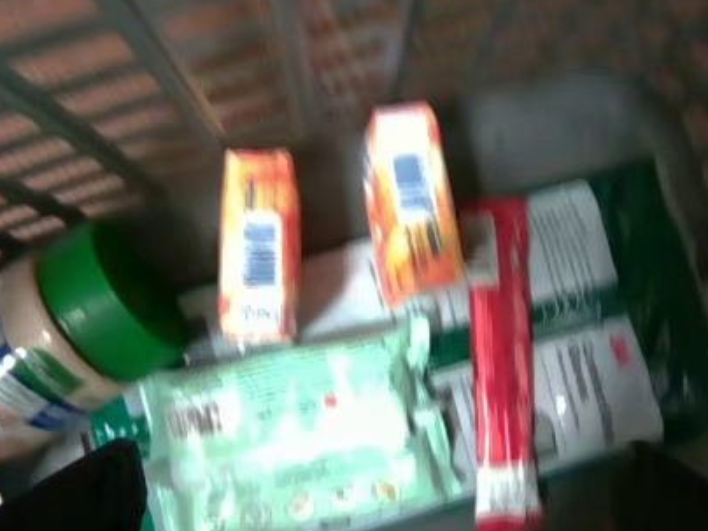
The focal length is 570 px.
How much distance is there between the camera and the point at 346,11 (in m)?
0.161

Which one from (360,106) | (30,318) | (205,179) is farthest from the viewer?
(205,179)

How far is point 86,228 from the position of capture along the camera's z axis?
0.221 meters

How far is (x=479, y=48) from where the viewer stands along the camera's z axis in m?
0.219

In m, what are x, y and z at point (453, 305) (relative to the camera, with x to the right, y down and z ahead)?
(0.047, 0.019, 0.270)

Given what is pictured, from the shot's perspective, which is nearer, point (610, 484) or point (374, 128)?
point (374, 128)

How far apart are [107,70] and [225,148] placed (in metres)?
0.081

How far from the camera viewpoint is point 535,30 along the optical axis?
220 mm

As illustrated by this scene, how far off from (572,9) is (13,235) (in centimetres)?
24.3

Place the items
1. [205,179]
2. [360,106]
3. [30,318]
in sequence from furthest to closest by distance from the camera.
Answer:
[205,179]
[360,106]
[30,318]

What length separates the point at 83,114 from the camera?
16.8cm

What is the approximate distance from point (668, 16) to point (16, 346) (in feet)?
0.935

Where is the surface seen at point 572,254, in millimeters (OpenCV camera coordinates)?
(106, -5, 273)

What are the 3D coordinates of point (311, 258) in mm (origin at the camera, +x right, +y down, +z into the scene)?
(-20, -3, 272)

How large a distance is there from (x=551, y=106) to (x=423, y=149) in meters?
0.098

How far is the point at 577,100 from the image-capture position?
28.7cm

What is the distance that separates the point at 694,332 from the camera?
274 millimetres

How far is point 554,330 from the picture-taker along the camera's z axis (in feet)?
0.889

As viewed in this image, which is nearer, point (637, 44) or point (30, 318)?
point (30, 318)

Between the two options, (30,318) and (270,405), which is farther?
(270,405)

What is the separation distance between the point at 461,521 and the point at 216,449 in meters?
0.123

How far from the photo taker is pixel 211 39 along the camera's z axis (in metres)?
0.152

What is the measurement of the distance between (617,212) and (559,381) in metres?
0.089
